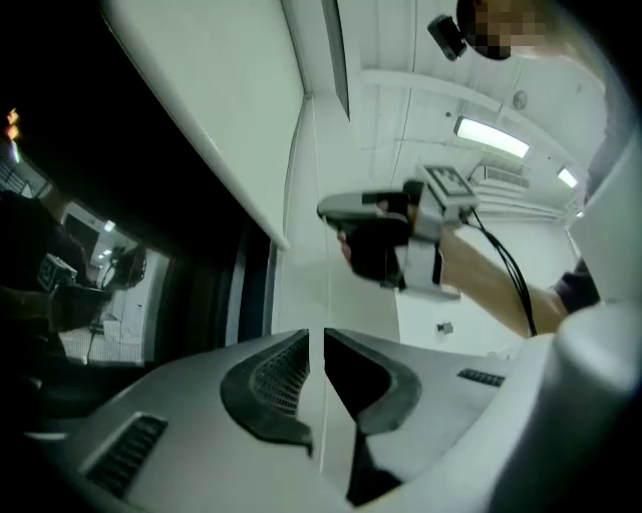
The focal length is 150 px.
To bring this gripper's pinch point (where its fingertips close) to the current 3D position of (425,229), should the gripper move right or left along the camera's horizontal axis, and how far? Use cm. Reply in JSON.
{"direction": "right", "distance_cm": 8.9}

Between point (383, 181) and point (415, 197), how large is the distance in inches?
90.74

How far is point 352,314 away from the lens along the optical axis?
0.856ft

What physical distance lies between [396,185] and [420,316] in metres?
1.887

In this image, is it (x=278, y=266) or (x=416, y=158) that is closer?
(x=278, y=266)

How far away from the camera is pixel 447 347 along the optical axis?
1.357m

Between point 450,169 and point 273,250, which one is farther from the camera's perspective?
point 273,250

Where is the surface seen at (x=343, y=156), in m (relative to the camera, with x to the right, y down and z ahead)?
(0.069, -0.309, 0.418)

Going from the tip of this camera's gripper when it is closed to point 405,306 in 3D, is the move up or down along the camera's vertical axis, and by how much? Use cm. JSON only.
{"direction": "down", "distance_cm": 56.2}

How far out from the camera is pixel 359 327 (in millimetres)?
251

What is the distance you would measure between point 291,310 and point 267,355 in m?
0.219

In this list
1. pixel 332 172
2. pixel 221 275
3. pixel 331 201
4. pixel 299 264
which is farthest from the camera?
pixel 332 172

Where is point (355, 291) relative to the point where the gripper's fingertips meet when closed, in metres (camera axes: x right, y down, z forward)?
(0.056, 0.012, 0.164)

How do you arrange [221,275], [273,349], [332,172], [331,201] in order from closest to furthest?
[273,349] → [331,201] → [221,275] → [332,172]

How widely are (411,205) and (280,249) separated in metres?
0.262

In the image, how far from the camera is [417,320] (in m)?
1.582

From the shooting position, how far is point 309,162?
0.432 meters

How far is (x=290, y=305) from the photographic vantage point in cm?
28.1

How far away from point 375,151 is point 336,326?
202.6 cm

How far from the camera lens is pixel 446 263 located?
0.454ft

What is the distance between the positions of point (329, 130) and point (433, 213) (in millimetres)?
607

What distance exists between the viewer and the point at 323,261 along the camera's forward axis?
0.305 metres

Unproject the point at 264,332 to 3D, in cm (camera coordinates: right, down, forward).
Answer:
(-9.9, 13.2, 23.7)

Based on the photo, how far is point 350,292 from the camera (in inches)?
10.83

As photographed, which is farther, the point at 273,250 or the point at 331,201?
the point at 273,250

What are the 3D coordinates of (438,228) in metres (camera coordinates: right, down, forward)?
(0.109, -0.025, 0.119)

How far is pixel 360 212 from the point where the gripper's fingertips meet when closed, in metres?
0.115
